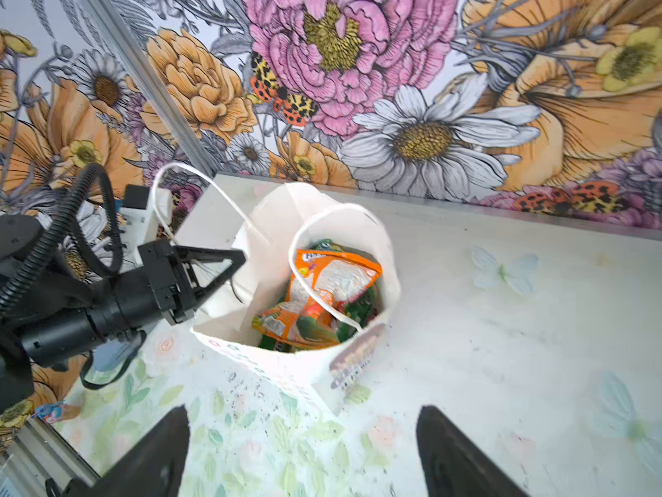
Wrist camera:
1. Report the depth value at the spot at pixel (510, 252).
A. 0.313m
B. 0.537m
B
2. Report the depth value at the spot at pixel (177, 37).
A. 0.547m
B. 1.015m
A
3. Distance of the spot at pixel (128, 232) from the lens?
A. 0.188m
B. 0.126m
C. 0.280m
C
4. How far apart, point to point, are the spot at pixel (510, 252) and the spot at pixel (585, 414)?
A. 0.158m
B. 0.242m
B
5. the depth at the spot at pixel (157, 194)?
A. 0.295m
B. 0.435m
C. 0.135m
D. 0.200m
A
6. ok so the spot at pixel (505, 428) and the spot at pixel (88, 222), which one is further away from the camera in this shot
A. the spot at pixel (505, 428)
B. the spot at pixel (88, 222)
B
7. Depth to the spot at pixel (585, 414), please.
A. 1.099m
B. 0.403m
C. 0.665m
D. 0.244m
B
